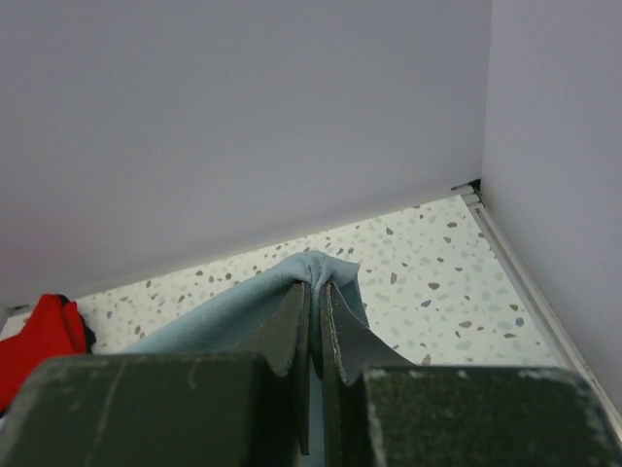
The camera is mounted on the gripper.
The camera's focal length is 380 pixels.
(1) Estimate the camera's range to the spot at pixel [265, 115]. (Unit: inches)
Solution: 26.1 inches
(2) Depth reading at the cloth at [316, 273]? (Unit: inches)
Solution: 5.8 inches
(3) For this image, determine the depth of the spot at pixel [188, 168]. (Unit: inches)
Solution: 28.4 inches
(4) Which is the far one, the spot at pixel [108, 166] or the spot at pixel [574, 356]?
Solution: the spot at pixel [108, 166]
(5) Has the spot at pixel [447, 340] got more than 10 inches of space between it and the camera? Yes or no?
Solution: yes
(6) Out of the spot at pixel [546, 90] and the spot at pixel [4, 320], which one is the farther away?
Solution: the spot at pixel [4, 320]
